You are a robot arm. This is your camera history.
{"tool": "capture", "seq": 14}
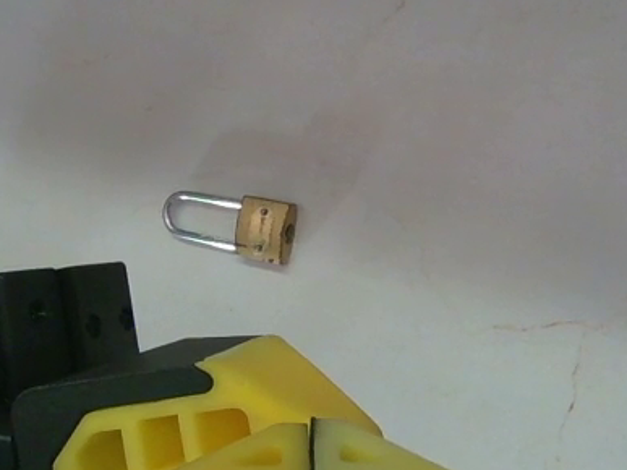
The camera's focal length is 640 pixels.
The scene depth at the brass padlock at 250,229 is 12.0 in.
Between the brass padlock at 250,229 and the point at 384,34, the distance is 4.3 in.
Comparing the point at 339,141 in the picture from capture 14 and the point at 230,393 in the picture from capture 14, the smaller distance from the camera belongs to the point at 230,393 in the picture from capture 14.
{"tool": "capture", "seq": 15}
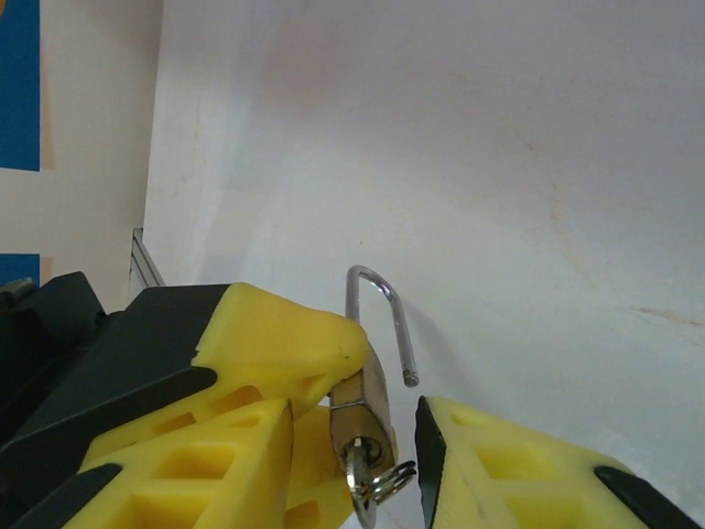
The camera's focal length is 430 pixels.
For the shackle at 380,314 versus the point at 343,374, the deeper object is the shackle at 380,314.
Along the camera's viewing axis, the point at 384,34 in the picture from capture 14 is 11.4 in out.
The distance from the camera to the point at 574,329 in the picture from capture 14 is 10.4 in.
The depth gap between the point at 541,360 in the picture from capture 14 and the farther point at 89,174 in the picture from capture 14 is 3.5 in.
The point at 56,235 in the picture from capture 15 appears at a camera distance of 24.7 in.
